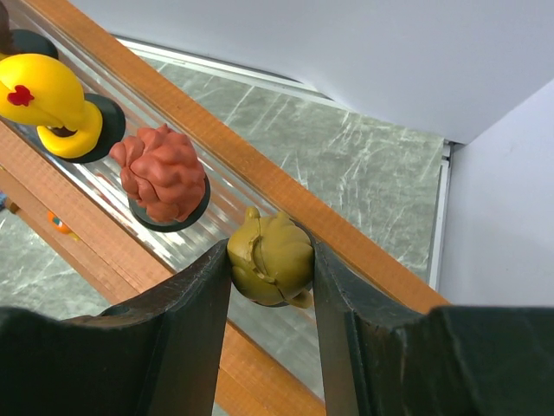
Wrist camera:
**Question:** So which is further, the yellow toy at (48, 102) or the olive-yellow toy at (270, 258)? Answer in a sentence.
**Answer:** The yellow toy is deeper.

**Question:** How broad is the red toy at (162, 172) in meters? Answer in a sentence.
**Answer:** I'd estimate 0.034 meters.

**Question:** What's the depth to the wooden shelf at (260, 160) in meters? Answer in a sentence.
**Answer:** Its depth is about 0.207 meters.

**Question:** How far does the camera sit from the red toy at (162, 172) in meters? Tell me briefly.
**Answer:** Looks like 0.145 meters.

